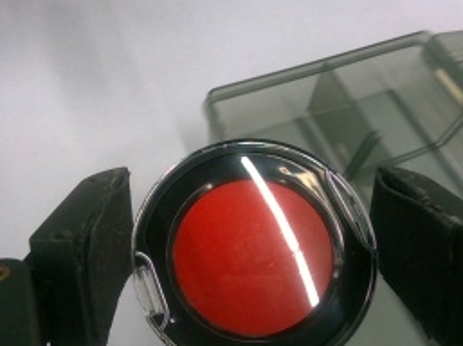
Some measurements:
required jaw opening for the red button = 34 millimeters
